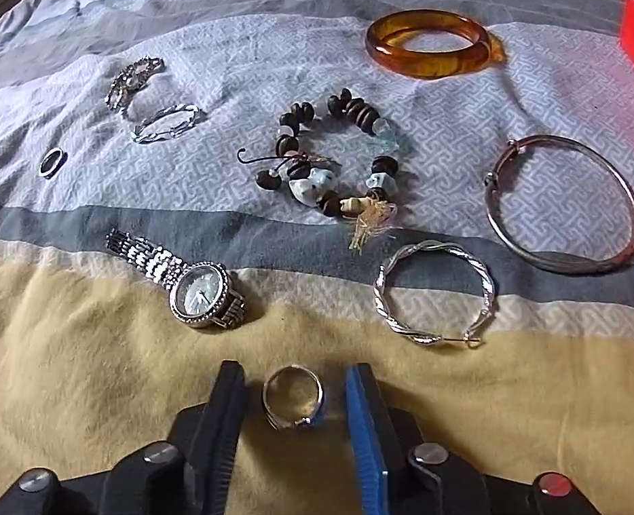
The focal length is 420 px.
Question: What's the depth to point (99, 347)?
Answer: Approximately 5.2 in.

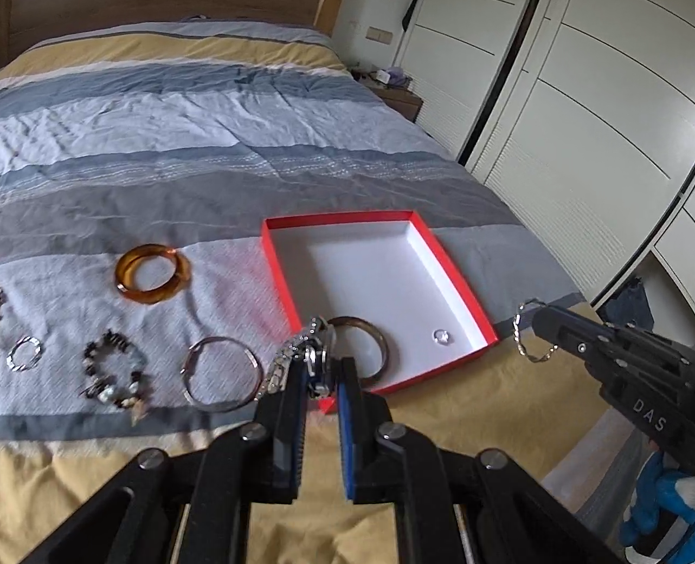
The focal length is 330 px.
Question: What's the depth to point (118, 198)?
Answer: Approximately 14.0 in.

